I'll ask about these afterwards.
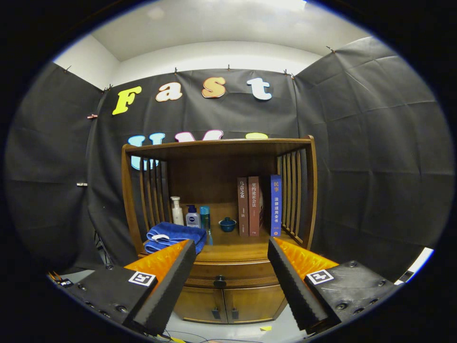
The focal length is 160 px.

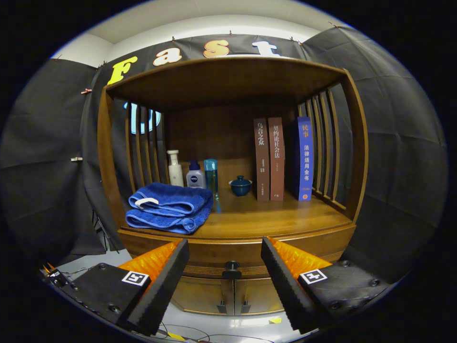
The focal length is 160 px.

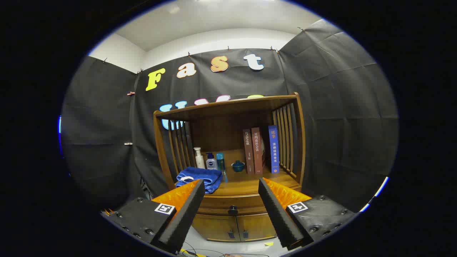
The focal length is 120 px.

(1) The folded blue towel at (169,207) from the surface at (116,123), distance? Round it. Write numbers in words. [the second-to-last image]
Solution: One hundred four centimetres.
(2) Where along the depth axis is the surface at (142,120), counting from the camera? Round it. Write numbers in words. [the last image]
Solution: One hundred nine centimetres.
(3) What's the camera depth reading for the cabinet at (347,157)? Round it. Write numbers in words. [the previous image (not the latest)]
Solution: Sixty-nine centimetres.
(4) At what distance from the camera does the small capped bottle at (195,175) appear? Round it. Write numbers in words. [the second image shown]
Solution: Fifty centimetres.
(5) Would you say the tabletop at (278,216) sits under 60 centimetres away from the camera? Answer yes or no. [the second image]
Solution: Yes.
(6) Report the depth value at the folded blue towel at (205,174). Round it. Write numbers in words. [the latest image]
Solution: Forty-nine centimetres.
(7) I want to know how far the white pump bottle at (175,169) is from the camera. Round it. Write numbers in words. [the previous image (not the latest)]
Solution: Forty-eight centimetres.
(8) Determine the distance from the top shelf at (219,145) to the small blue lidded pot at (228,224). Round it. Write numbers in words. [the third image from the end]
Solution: Thirty-eight centimetres.
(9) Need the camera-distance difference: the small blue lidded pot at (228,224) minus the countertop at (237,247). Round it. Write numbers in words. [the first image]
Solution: Fourteen centimetres.
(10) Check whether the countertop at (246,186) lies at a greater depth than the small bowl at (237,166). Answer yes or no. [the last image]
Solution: No.
